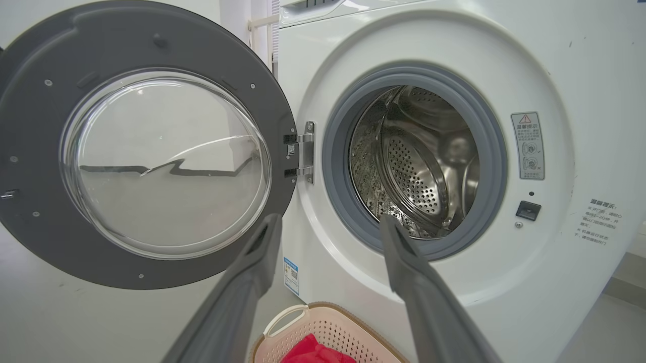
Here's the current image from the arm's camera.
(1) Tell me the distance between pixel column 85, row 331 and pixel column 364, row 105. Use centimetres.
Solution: 85
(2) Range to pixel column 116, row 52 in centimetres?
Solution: 30
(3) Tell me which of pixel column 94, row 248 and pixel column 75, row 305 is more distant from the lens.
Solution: pixel column 75, row 305
